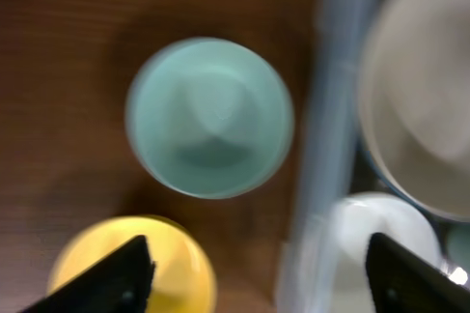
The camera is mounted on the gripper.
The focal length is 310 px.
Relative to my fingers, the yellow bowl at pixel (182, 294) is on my left.
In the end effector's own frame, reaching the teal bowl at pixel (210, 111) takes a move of 5 cm to the left, 3 cm down and 19 cm forward.
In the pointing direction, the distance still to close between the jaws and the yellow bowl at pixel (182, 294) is 12 cm.
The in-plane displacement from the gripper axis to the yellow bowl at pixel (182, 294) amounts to 7 cm to the left and 18 cm down.
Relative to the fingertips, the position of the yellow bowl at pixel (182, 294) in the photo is lower.
